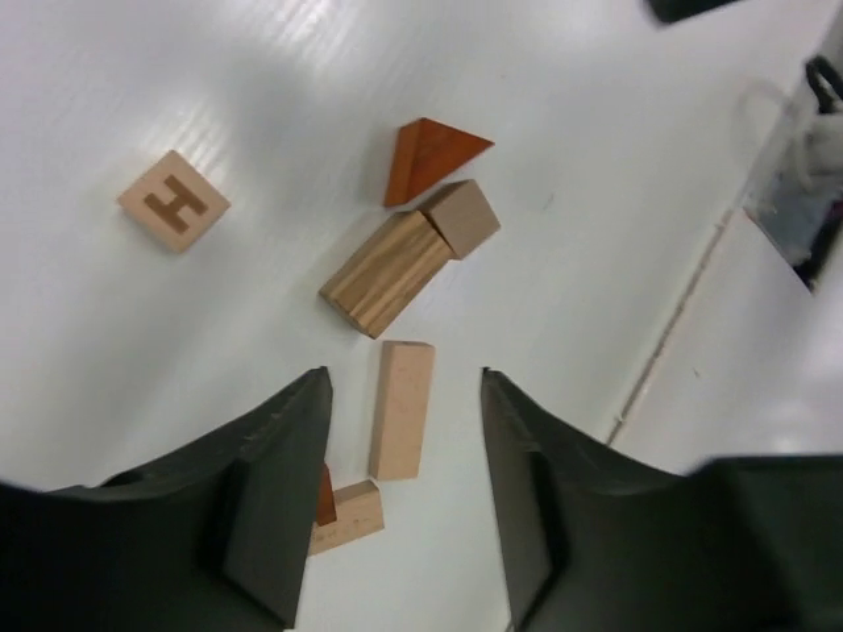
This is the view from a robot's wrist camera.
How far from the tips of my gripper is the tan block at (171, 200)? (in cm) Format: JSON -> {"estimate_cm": 12.5}
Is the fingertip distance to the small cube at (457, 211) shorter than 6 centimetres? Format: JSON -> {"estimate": false}
